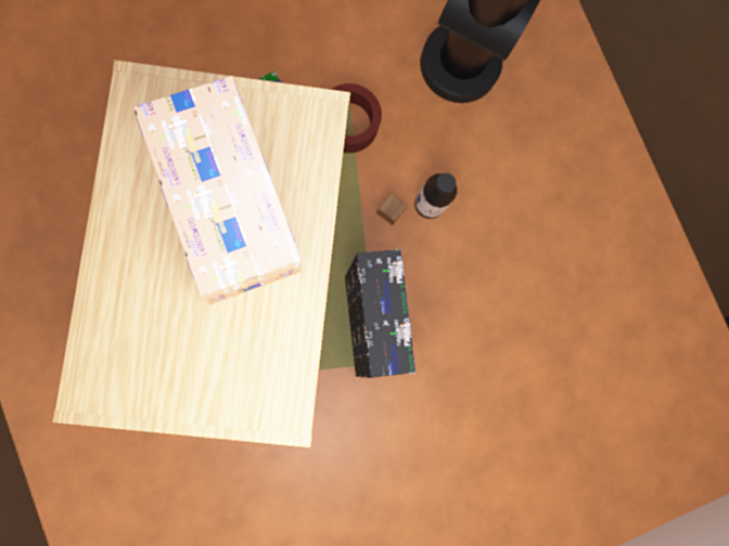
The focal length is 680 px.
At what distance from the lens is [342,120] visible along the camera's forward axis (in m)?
0.660

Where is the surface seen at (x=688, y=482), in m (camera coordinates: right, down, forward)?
(0.543, 0.352, 1.149)

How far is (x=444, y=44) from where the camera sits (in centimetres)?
114.8

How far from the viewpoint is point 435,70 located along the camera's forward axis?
1.173 m

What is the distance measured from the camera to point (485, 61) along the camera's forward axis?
1.118 meters

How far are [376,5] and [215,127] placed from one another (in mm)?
749

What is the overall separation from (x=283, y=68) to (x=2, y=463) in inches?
54.16

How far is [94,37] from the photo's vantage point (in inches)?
45.60

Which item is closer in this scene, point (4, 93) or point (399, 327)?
point (399, 327)

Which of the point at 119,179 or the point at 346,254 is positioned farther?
the point at 346,254

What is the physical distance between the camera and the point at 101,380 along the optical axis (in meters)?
0.604

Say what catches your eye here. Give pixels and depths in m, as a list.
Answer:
- bottle (436,195): 1.062 m
- block (392,208): 1.130 m
- box (379,315): 0.903 m

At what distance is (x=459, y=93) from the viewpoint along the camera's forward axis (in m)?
1.171

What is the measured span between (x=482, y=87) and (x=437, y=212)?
241mm

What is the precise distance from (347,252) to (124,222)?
1.825 feet

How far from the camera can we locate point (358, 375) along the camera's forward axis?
106.3 cm

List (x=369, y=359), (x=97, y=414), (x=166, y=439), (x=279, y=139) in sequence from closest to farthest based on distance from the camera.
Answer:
(x=97, y=414), (x=279, y=139), (x=369, y=359), (x=166, y=439)

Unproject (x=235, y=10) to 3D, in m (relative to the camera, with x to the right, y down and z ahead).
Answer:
(-0.224, -0.458, 1.190)
